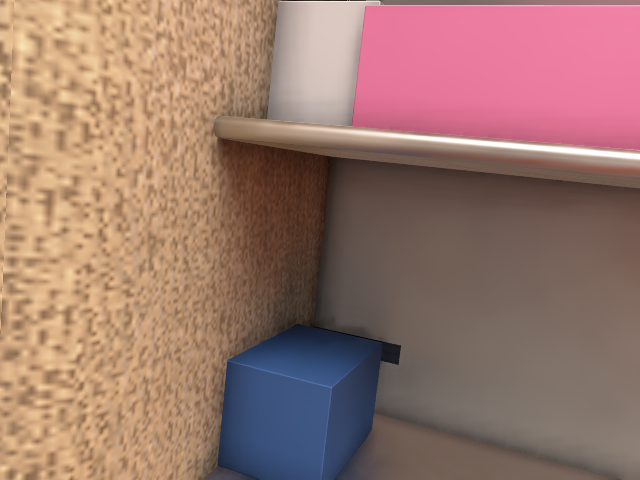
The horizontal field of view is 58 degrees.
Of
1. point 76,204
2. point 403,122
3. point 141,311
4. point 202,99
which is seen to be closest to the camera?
point 76,204

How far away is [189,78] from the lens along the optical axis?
51.8cm

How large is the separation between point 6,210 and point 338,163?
0.524 meters

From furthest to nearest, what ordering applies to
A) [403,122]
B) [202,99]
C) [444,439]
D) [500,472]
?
[444,439]
[500,472]
[403,122]
[202,99]

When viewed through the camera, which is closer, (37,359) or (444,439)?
(37,359)

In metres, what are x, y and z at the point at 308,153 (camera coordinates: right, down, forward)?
(-0.016, -0.118, 0.788)

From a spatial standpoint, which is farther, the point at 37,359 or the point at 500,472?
the point at 500,472

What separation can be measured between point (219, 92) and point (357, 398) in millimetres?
401

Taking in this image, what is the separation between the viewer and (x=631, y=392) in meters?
0.742

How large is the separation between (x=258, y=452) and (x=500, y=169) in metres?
0.409

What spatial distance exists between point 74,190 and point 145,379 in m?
0.188

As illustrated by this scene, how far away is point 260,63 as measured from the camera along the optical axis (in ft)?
2.072

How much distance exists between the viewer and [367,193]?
2.804ft

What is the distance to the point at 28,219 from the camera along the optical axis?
428 millimetres

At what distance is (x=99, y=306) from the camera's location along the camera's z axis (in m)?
0.467

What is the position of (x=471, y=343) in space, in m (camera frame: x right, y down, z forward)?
(0.214, 0.146, 0.814)

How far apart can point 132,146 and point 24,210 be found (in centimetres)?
9.5

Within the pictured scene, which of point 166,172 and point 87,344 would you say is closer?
point 87,344

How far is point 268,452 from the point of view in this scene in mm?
651

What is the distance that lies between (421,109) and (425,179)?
0.252m

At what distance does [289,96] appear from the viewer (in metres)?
0.652

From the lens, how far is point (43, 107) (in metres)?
0.420

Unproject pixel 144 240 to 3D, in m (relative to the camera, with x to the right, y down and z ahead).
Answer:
(-0.150, 0.000, 0.494)
